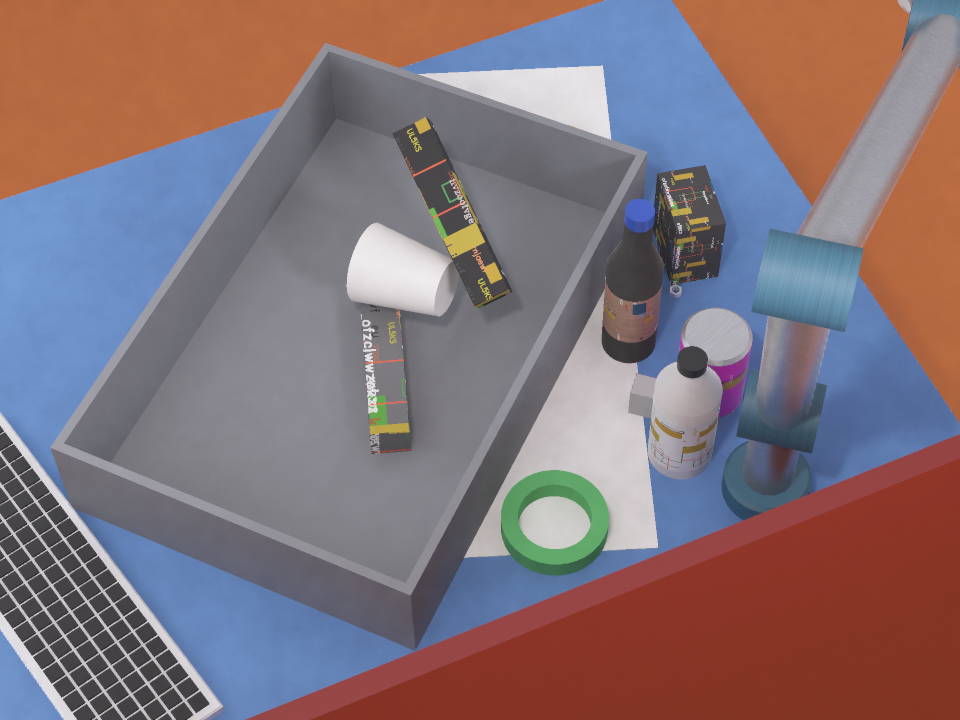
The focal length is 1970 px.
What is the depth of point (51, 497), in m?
2.057
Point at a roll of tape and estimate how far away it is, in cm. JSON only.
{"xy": [548, 556], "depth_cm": 200.2}
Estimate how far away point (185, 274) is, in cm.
210.8
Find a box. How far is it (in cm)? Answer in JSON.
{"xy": [452, 213], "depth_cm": 206.8}
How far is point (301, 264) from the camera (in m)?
2.241
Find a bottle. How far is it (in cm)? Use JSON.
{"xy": [684, 416], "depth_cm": 197.9}
